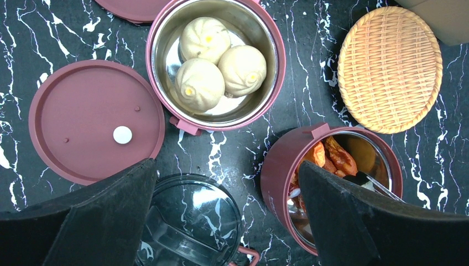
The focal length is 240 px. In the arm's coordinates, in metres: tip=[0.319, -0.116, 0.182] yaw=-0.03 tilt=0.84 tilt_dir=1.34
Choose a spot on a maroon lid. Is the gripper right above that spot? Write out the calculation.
Maroon lid: at (139, 11)
Going straight down, the gripper lands at: (199, 141)
Offset right in the image ≈ -0.071 m
Offset up in the image ≈ 0.154 m
Image right, in the arm's axes = (cos(yaw), sin(yaw)) = (cos(-0.03), sin(-0.03)) = (1.000, -0.030)
Image up, in the arm's axes = (-sin(yaw), cos(yaw)) = (0.030, 1.000)
Move = offset right * image right + offset up * image up = -0.071 * (1.000, -0.030) + 0.154 * (0.030, 1.000) = (-0.066, 0.156) m
Goal = tip + move = (0.319, -0.116) + (-0.066, 0.156) = (0.253, 0.040) m
Distance to move = sqrt((-0.066)^2 + 0.156^2) = 0.169 m
Lined up (within 0.02 m)? 0.169 >= 0.02, so no
